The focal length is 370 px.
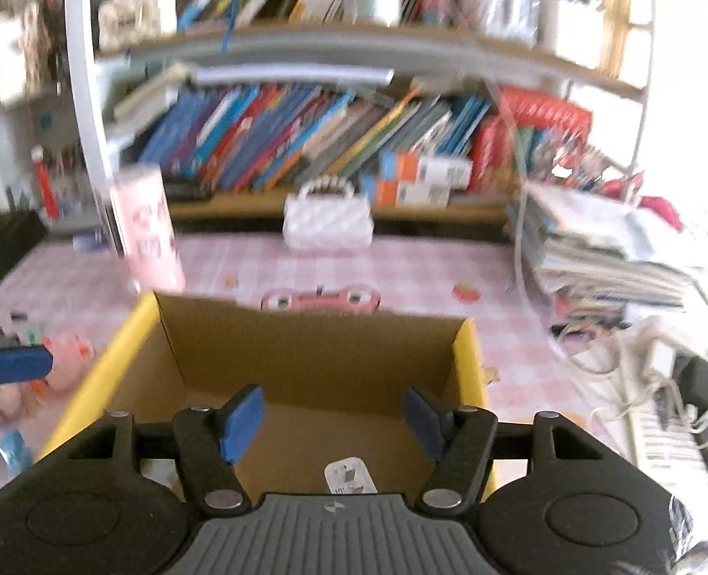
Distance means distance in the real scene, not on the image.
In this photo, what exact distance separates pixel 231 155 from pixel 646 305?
0.69 meters

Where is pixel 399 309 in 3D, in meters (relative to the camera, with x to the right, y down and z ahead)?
(0.054, 0.026, 0.440)

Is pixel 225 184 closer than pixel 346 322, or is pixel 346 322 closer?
pixel 346 322

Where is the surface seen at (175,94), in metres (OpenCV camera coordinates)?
(-0.290, -0.326, 0.506)

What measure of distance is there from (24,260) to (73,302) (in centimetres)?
26.6

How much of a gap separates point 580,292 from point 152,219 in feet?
1.74

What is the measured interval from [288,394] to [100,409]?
0.523ft

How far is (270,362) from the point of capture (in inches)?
11.11

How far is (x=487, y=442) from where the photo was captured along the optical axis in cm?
7.5

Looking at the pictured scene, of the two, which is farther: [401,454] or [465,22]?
[465,22]

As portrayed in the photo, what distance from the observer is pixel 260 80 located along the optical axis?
0.50 metres

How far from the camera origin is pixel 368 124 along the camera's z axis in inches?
22.16

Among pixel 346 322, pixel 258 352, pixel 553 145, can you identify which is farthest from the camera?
pixel 553 145

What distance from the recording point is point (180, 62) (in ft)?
1.65

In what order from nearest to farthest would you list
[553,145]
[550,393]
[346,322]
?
1. [346,322]
2. [550,393]
3. [553,145]

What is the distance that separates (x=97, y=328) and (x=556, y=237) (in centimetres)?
57.3

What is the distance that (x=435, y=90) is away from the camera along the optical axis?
563 millimetres

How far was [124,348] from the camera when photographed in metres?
0.22

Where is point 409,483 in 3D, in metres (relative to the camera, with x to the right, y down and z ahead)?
(0.046, 0.154, 0.262)

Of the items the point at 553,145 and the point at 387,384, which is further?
the point at 553,145

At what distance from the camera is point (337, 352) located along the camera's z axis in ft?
0.88

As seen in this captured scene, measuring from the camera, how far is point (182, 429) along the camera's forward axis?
0.253 feet

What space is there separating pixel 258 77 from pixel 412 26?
23.8 centimetres
